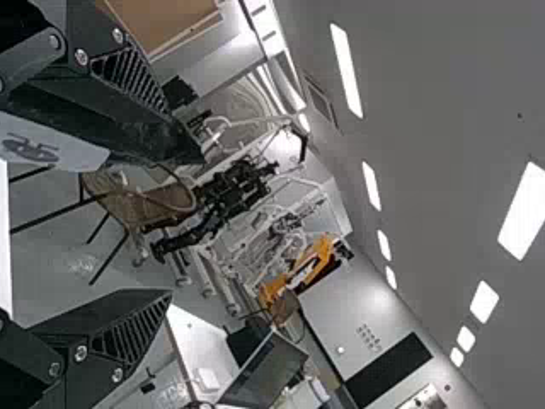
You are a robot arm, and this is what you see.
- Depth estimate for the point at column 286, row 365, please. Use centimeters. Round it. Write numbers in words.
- One hundred fifteen centimetres
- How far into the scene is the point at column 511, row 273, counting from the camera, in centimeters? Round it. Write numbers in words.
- Three hundred fifty-three centimetres
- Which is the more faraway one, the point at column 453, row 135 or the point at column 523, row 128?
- The point at column 453, row 135
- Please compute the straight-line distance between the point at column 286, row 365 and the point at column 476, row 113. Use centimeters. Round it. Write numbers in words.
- Two hundred thirty-nine centimetres
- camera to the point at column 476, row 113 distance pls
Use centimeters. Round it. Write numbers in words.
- Two hundred sixty-three centimetres
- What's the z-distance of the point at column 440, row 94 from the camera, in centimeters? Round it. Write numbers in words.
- Two hundred eighty-nine centimetres
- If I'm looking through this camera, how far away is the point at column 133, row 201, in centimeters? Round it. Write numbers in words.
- Two hundred nineteen centimetres
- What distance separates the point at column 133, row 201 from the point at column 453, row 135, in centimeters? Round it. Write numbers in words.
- Two hundred fifty-eight centimetres
